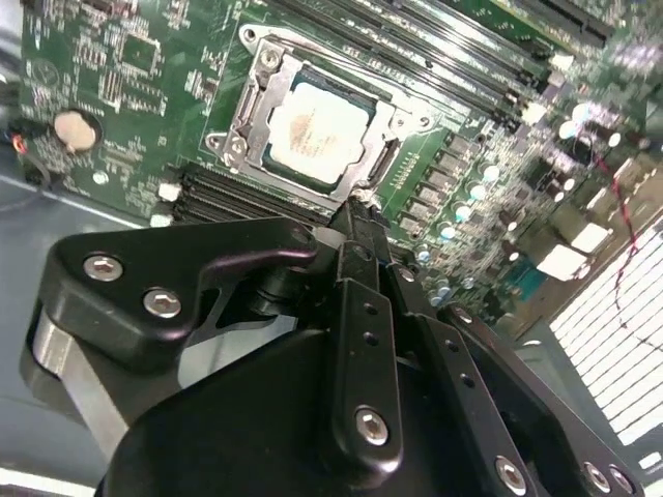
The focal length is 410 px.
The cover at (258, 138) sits twenty-one centimetres from the camera.
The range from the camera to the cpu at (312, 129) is twenty centimetres.
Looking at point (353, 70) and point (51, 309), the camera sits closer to point (51, 309).
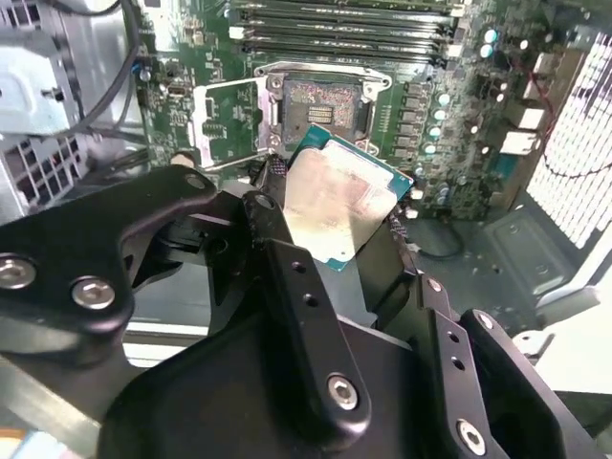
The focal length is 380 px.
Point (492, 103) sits twenty-nine centimetres from the camera.
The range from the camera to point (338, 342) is seven centimetres.
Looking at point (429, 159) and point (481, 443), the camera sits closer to point (481, 443).
